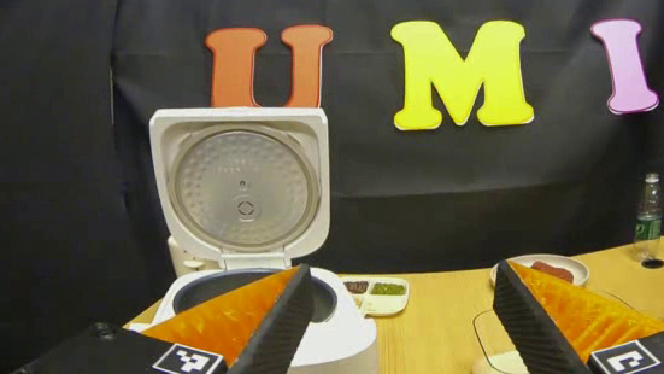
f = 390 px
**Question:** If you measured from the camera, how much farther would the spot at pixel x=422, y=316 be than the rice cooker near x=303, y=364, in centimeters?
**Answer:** 38.5

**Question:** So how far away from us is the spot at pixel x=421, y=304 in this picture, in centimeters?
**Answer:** 68.6

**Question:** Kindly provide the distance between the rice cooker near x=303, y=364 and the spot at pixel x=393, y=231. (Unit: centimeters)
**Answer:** 69.0

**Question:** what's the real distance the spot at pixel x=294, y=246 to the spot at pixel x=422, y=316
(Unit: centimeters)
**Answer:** 28.6

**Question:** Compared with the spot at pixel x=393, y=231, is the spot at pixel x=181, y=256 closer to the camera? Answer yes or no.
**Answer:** Yes.

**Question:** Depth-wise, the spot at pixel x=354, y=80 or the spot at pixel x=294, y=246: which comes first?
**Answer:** spot at pixel x=294, y=246

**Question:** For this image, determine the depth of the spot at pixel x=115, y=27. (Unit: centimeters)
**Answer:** 86.2

